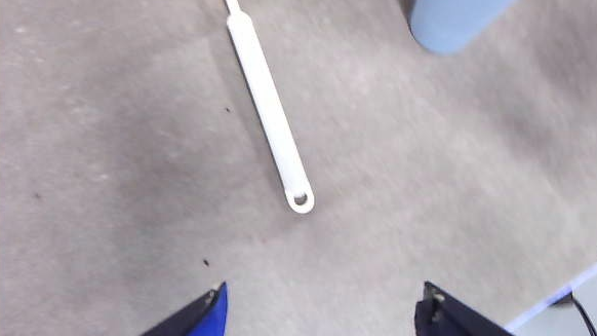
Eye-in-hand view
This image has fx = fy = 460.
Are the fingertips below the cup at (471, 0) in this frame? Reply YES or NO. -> YES
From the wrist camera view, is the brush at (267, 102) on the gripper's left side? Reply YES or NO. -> YES
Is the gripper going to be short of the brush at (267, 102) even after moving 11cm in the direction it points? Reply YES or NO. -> YES
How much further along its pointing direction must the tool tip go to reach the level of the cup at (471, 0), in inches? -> 9.7in
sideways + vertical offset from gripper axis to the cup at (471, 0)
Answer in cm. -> Right: 10.4cm, up: 9.1cm
